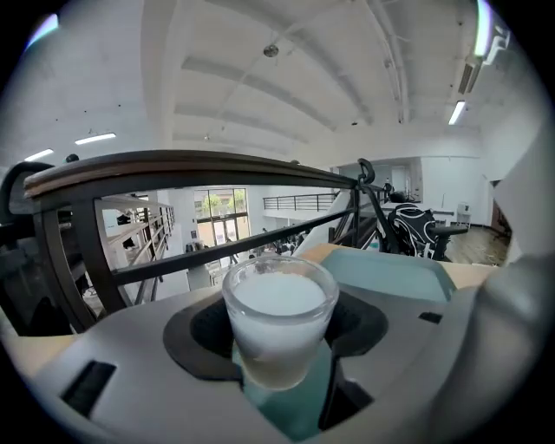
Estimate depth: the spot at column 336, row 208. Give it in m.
Depth: 3.96 metres.
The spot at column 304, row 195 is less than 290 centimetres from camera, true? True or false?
false
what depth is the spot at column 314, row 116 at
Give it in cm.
Around 388 centimetres.
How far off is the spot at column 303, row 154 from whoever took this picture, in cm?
It's about 636 centimetres away.
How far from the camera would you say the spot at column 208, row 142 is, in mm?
Looks like 4912 millimetres.
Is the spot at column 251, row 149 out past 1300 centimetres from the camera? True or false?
false
